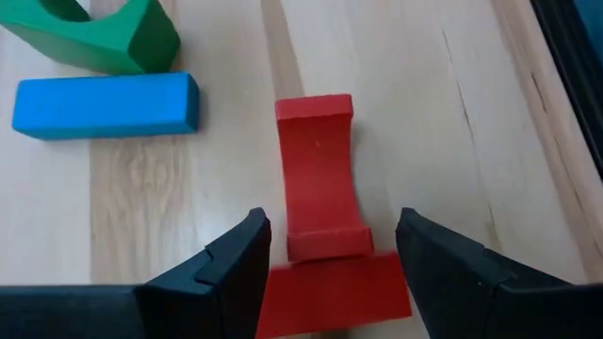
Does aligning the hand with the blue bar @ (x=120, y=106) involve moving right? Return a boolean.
false
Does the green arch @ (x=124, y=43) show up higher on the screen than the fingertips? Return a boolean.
True.
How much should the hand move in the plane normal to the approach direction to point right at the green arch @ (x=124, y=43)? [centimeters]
Go 8 centimeters to the left and 6 centimeters up.
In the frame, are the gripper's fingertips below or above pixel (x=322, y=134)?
In the frame, the gripper's fingertips are below pixel (x=322, y=134).
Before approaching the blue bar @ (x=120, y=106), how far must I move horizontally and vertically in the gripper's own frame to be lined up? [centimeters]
Aligning the claw with the blue bar @ (x=120, y=106) in the gripper's frame takes 9 centimeters to the left and 4 centimeters up.
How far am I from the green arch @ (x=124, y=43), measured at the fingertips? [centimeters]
Roughly 11 centimeters.
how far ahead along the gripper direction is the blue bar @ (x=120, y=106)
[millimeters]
About 35 millimeters along the axis.
